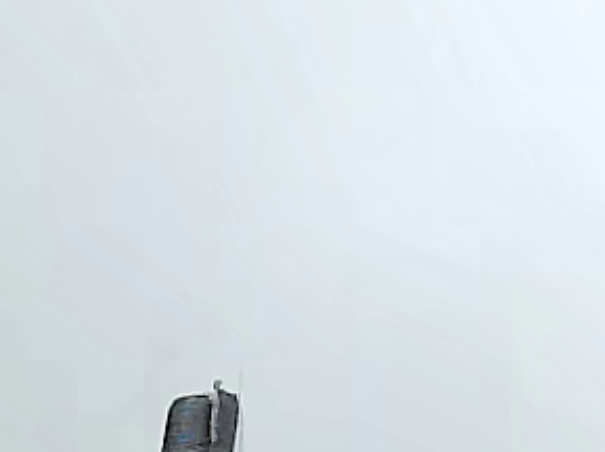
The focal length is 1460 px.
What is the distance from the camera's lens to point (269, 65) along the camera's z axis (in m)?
0.272

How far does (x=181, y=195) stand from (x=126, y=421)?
1.70 inches

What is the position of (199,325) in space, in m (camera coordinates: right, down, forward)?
(-0.019, 0.018, 0.263)

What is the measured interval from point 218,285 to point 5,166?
0.047 metres

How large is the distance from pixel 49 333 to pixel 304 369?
4.8 centimetres

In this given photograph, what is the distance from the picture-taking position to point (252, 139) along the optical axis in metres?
0.270

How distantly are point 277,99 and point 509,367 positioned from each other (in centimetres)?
6.6

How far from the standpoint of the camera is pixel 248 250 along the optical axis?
266 millimetres

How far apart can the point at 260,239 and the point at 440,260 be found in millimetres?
33

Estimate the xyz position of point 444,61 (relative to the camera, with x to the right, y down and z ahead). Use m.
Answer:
(0.027, -0.031, 0.272)

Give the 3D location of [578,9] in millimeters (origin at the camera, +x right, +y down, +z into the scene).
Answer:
(53, -42, 274)

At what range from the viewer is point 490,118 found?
0.269m

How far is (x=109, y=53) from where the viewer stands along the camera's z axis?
274 mm

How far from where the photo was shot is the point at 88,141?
27.0 centimetres

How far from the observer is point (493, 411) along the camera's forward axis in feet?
0.850

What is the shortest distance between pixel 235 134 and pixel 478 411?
0.068 m

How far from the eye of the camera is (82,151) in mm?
270

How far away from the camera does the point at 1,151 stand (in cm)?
27.0
